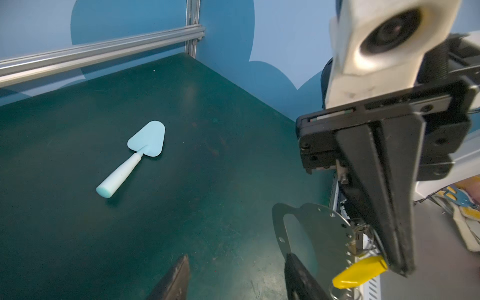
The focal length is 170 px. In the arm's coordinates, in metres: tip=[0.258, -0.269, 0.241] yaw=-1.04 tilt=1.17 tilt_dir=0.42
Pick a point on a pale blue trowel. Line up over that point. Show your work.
Pale blue trowel: pixel (145, 143)
Where the gripper would land: (195, 299)
Offset right in the picture ≈ -0.152 m
Offset up in the picture ≈ 0.264 m
Picture right, in the arm's axes = (cos(yaw), sin(yaw)) = (cos(-1.04), sin(-1.04)) = (0.506, -0.862)
Picture up, in the arm's axes = (-sin(yaw), cos(yaw)) = (0.862, 0.506)
Move = offset right × picture right + offset up × picture up = -0.152 × (0.506, -0.862) + 0.264 × (0.862, 0.506) = (0.151, 0.265) m
Target = tip + move = (0.258, -0.269) + (0.151, 0.265) = (0.409, -0.004) m
Length of the move = √(0.151² + 0.265²) = 0.305 m
Already lined up (within 0.02 m)? 0.305 ≥ 0.02, so no
